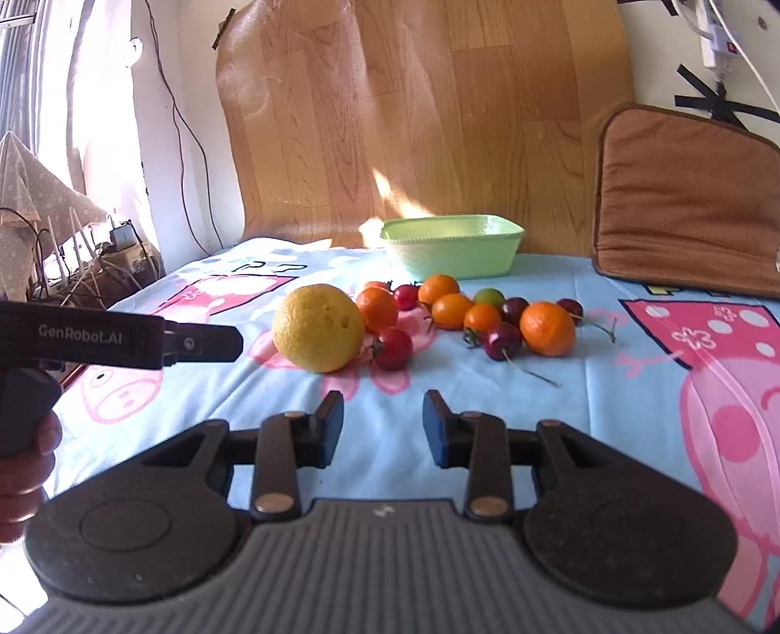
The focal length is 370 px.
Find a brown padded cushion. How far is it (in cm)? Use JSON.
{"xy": [653, 179], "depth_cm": 38.7}
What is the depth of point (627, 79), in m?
0.34
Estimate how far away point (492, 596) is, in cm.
3.5
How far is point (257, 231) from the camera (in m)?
0.76
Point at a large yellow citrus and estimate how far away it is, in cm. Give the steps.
Position in the image: (318, 324)
Endpoints: (281, 303), (357, 353)
Size in the image = sqrt((357 - 281)**2 + (353 - 303)**2) = 91 px
True size ~ 6.4 cm
Depth = focal length * true size / size in the image = 370 * 6.4 / 91 = 26.0 cm
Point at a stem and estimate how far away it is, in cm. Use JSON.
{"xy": [521, 368], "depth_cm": 23.5}
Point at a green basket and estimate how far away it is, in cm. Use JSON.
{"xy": [464, 247], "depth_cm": 38.5}
